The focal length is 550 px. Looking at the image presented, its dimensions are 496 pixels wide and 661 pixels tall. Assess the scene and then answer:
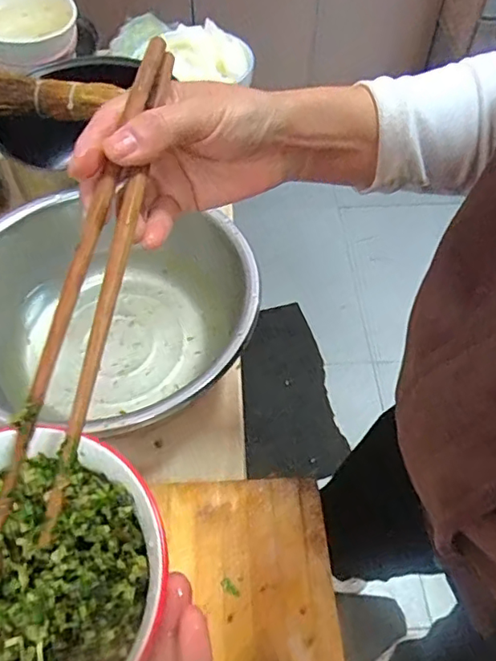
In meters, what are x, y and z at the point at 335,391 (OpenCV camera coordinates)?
(0.213, 0.147, 1.354)

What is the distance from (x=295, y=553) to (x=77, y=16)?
2.421ft

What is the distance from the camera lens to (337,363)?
1.398 metres

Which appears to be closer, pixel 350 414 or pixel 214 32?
pixel 214 32

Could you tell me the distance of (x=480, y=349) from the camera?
0.673 feet

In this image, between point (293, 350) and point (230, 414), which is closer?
point (230, 414)

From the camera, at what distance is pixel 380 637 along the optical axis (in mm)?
1045

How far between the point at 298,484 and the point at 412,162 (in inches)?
11.08

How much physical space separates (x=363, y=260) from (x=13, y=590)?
4.540 feet

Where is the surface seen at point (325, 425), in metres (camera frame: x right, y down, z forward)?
(0.179, 0.218, 1.299)

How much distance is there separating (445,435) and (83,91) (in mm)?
533

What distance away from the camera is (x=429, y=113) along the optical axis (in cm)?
30.5

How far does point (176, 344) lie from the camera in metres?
0.558

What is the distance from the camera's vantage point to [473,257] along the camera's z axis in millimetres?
223

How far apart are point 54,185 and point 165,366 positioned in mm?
234

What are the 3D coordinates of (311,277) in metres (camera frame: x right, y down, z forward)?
(0.169, -0.143, 1.460)

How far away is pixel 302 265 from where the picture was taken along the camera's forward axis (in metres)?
1.450

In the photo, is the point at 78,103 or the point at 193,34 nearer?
the point at 78,103

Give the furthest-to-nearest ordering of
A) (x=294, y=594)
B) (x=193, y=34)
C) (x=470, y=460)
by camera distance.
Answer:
1. (x=193, y=34)
2. (x=294, y=594)
3. (x=470, y=460)

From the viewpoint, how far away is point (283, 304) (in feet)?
4.731

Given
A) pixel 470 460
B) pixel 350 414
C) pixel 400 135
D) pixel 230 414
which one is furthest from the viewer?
pixel 350 414

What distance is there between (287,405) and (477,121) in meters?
1.046

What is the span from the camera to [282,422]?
129.1 centimetres
